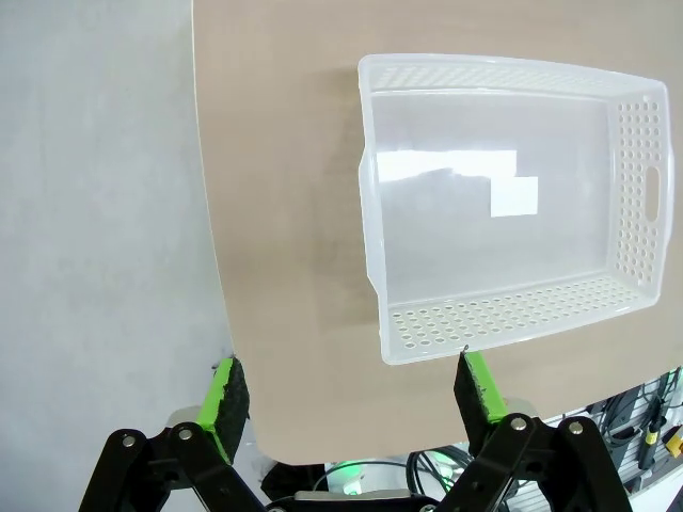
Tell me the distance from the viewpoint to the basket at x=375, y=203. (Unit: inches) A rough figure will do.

Around 10 in

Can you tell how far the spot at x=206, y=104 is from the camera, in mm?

Around 282 mm

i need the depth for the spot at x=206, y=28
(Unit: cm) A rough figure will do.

Around 26 cm

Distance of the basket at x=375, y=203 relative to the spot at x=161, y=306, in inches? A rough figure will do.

Around 48 in

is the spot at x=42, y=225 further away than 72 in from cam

No

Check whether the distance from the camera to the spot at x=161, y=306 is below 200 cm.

Yes

